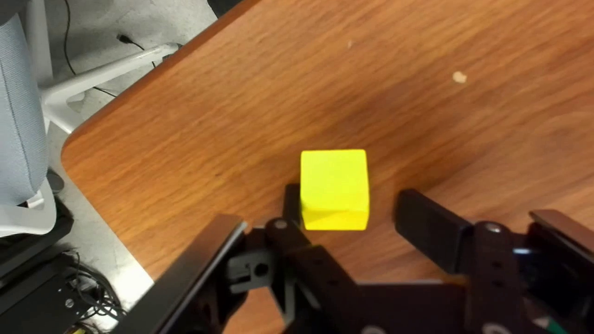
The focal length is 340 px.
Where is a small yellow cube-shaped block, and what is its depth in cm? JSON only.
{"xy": [334, 185], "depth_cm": 14.7}
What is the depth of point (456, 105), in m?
0.14
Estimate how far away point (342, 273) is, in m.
0.09
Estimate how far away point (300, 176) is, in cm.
16.2
